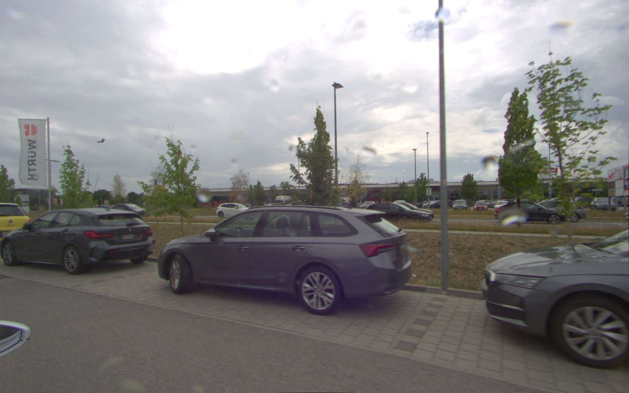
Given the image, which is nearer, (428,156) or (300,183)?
(300,183)

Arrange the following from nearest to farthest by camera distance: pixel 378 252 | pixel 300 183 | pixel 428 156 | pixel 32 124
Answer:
1. pixel 378 252
2. pixel 300 183
3. pixel 32 124
4. pixel 428 156

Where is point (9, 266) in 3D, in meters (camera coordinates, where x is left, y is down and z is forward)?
(7.56, 1.53, 7.97)

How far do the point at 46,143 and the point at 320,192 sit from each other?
18.8 m

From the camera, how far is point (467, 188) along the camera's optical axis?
40.5m

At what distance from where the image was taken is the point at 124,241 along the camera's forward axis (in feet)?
24.8

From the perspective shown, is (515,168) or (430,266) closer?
(430,266)

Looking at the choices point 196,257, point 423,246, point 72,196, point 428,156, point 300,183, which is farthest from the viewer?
point 428,156

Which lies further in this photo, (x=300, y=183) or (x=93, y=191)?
(x=93, y=191)

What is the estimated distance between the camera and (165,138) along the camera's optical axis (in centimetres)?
1400

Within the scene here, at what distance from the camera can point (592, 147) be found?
7816mm

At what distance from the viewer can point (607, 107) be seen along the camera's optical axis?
7.51 m

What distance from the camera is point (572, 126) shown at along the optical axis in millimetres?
8498

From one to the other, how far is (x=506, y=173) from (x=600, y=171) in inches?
340

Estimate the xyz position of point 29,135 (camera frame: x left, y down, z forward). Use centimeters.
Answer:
(1733, -394, 1952)

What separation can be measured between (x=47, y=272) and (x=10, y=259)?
1.98 m

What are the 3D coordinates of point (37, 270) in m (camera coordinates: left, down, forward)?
(6.58, 1.54, 7.64)

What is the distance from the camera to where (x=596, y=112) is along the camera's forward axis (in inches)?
322

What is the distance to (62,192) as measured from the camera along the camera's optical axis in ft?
58.2

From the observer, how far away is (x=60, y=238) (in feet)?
24.1

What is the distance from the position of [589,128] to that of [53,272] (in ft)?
43.4

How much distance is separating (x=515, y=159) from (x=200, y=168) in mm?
15847

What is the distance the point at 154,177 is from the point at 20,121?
3421 centimetres
